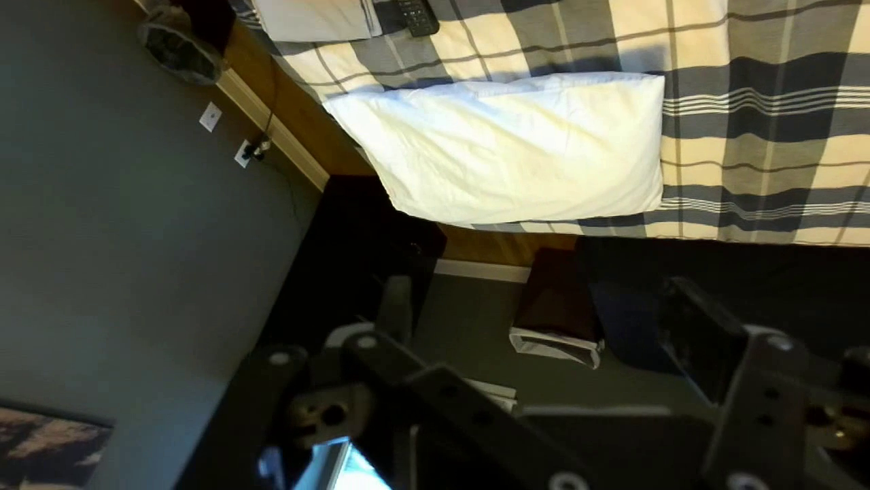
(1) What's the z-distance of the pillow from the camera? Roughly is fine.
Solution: about 94 cm
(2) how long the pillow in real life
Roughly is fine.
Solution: about 61 cm
